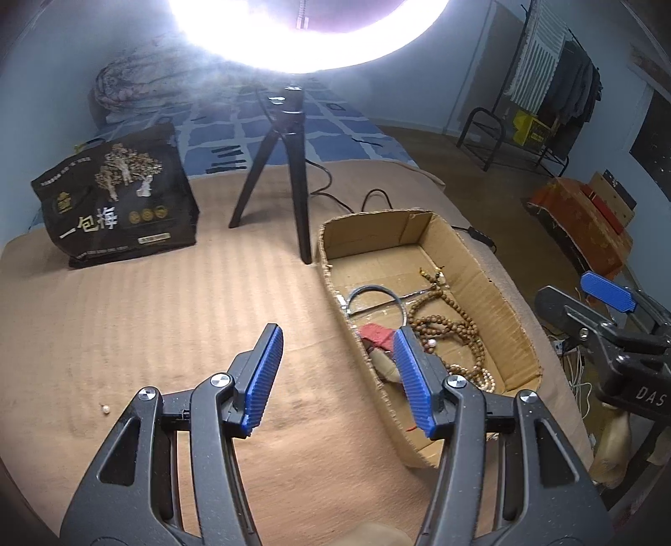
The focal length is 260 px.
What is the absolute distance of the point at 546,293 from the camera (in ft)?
0.35

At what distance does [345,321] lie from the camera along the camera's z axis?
0.701 ft

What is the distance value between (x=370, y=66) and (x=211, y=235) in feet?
5.08

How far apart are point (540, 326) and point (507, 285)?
0.10 m

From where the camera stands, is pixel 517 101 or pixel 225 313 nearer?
pixel 225 313

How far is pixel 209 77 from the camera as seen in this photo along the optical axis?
2.158 feet

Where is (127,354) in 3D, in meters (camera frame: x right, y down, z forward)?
(-0.224, 0.096, 0.198)

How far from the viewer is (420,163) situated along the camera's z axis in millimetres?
1319

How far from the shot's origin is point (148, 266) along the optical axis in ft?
0.89

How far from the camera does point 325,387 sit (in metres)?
0.23

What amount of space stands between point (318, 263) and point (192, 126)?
1.967 ft

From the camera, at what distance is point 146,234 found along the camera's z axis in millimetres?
264

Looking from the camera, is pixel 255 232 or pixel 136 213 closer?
pixel 136 213

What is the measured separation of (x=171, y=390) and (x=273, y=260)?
194 millimetres

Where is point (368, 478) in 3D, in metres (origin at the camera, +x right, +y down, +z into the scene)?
(0.029, 0.191, 0.172)

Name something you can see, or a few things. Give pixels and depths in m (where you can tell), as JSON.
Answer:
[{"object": "small white pearl", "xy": [105, 408]}, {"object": "black tripod", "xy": [298, 169], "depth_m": 0.268}, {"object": "black printed bag", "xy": [118, 202], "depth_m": 0.226}]

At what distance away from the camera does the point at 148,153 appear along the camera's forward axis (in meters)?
0.21
